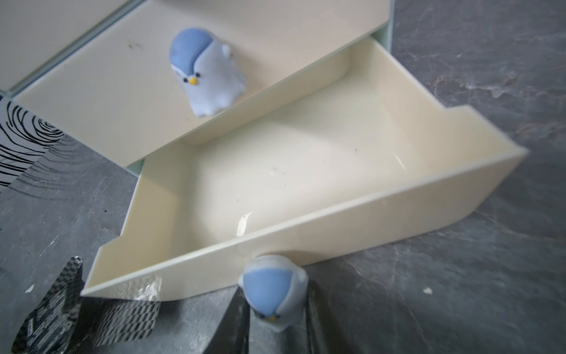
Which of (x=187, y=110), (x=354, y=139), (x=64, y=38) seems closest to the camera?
(x=64, y=38)

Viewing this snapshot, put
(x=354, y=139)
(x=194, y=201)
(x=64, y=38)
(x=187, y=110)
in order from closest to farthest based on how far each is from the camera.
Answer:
(x=64, y=38) < (x=187, y=110) < (x=354, y=139) < (x=194, y=201)

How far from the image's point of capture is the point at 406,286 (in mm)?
90

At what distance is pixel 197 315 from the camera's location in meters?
0.121

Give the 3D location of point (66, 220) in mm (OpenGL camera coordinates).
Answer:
(-257, -51, -241)

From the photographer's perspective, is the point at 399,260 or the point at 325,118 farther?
the point at 325,118

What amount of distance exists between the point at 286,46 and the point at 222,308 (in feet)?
0.453

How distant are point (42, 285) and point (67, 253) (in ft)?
0.103

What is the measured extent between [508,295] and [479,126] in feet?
0.214

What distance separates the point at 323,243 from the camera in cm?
8.5

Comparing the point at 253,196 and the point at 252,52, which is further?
the point at 253,196

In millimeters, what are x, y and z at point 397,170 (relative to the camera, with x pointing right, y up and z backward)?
(68, 3, -111)

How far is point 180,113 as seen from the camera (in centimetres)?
10.9

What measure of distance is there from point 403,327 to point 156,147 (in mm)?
154

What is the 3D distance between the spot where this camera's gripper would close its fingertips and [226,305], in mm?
43

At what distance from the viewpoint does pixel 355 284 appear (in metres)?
0.098

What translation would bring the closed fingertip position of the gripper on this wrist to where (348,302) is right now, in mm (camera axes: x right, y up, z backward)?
(34, -6, 0)

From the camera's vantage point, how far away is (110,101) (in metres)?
0.097

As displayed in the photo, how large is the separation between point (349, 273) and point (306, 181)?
0.184ft

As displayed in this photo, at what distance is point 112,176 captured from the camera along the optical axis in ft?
0.831

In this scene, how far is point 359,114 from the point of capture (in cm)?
14.2

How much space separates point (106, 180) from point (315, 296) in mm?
294

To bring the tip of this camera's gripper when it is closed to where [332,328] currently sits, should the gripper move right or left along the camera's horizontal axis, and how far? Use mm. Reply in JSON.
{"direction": "right", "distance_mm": 17}

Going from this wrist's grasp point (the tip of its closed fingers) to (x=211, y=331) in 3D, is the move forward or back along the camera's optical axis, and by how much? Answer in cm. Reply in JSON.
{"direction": "forward", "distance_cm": 1.8}

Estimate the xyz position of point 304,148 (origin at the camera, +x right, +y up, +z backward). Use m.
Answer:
(0.021, 0.019, -0.146)

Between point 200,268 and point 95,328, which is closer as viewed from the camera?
point 200,268

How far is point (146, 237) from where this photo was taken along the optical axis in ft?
0.402
